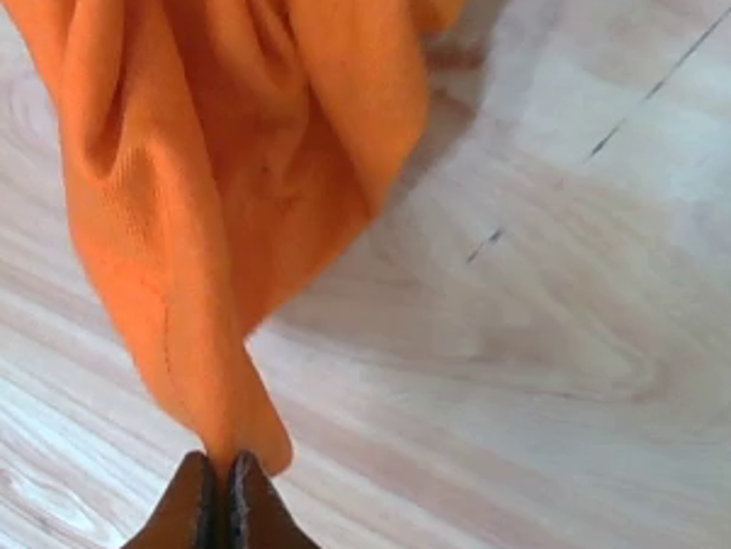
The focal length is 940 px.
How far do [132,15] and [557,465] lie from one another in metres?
0.113

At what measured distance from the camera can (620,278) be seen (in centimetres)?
17.2

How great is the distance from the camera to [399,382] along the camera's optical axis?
0.618ft

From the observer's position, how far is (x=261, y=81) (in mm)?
158

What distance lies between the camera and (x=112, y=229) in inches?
5.90

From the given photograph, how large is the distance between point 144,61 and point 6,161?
6.8cm

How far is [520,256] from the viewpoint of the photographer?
17.5 centimetres

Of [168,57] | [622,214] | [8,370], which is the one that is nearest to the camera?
[168,57]

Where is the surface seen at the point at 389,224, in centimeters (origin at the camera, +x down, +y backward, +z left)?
(-0.9, -18.0, -0.4)

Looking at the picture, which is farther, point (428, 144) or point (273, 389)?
point (273, 389)

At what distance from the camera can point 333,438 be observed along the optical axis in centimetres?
19.6

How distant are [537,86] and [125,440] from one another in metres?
0.118

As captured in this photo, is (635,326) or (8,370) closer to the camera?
(635,326)

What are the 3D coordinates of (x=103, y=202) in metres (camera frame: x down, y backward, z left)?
(-0.012, -0.148, 0.042)

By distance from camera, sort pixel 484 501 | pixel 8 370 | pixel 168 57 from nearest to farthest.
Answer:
pixel 168 57 < pixel 484 501 < pixel 8 370

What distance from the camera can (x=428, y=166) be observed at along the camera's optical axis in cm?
17.5

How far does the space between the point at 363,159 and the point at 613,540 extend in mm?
89

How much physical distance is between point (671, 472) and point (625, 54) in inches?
2.95

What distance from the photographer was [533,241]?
0.572 ft

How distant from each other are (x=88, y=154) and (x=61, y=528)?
0.387 feet

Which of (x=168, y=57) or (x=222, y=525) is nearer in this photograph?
(x=222, y=525)

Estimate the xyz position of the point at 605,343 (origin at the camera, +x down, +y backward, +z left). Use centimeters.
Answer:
(1.3, -17.6, -4.3)

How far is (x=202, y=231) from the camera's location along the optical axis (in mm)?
143
